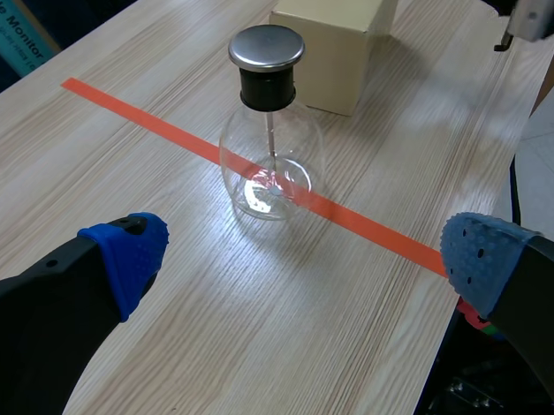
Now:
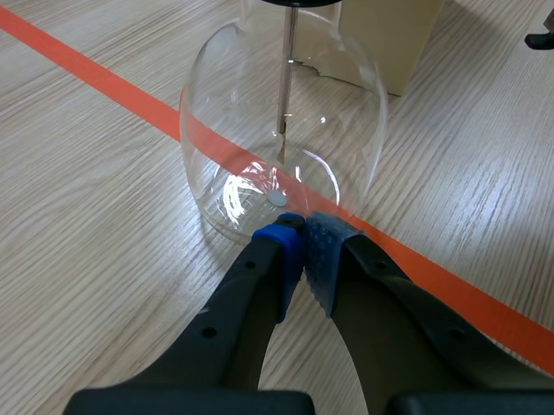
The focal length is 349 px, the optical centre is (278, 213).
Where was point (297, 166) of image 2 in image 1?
[286, 170]
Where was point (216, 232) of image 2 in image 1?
[243, 213]
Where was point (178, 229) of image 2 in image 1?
[221, 213]
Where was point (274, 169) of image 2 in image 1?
[273, 173]
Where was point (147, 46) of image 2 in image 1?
[183, 99]
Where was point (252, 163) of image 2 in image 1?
[259, 172]
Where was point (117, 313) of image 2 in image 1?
[196, 260]
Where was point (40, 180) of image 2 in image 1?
[138, 194]
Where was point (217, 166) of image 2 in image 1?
[239, 175]
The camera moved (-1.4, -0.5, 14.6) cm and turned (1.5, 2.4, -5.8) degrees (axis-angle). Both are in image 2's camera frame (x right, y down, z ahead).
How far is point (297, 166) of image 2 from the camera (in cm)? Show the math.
Match in image 1: (286, 170)
Lens distortion: small
Corrected for the turn = (286, 170) rotated by (-1.5, -2.4, 5.8) degrees = (275, 180)
Disparity in x = 275 − 297 = -22 px
Pixels from centre = 275 − 278 = -3 px
Depth = (focal length × move right − pixels from centre × move ahead) ÷ disparity = (349 × (-1.4) − (-3) × 14.6) ÷ (-22) = (-488.6 − (-43.8)) ÷ (-22) = -444.8 ÷ (-22) = 20.2 cm
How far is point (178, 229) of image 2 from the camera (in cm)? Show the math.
Match in image 1: (221, 213)
Lens distortion: small
Corrected for the turn = (221, 213) rotated by (-1.5, -2.4, 5.8) degrees = (206, 216)
Disparity in x = 206 − 178 = 28 px
Pixels from centre = 206 − 278 = -72 px
Depth = (focal length × move right − pixels from centre × move ahead) ÷ disparity = (349 × (-1.4) − (-72) × 14.6) ÷ 28 = (-488.6 − (-1051.2)) ÷ 28 = 562.6 ÷ 28 = 20.1 cm
